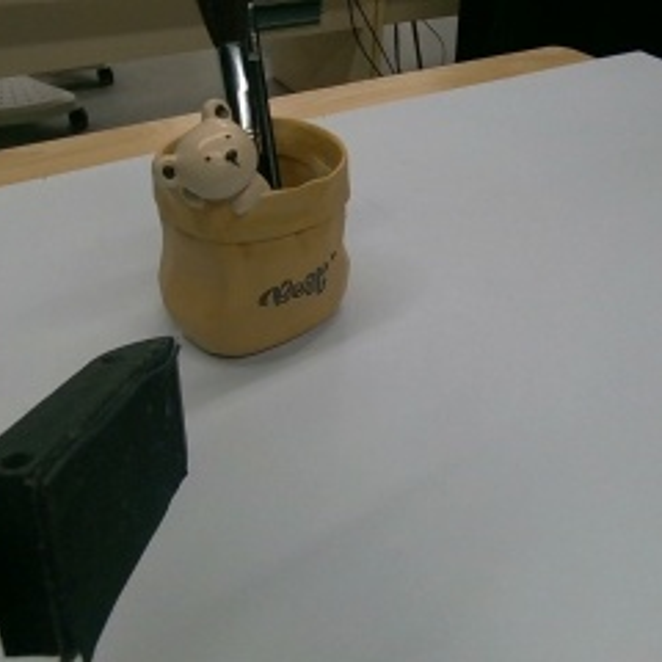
Does the tan bag-shaped pen holder near (255, 263) have a width larger than 7 in?
=> no
Give me the range from the camera to the tan bag-shaped pen holder near (255, 263). Roughly is fine. Reply in plain English.
=> From where the picture was taken, the tan bag-shaped pen holder near (255, 263) is about 9 in away.
